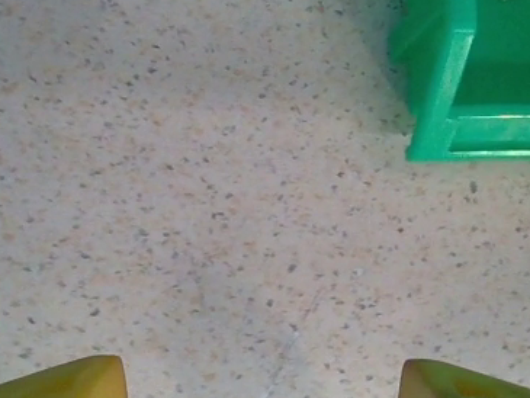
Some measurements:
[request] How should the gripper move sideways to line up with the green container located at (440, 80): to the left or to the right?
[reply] right
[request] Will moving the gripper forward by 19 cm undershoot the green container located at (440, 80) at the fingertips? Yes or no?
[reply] no
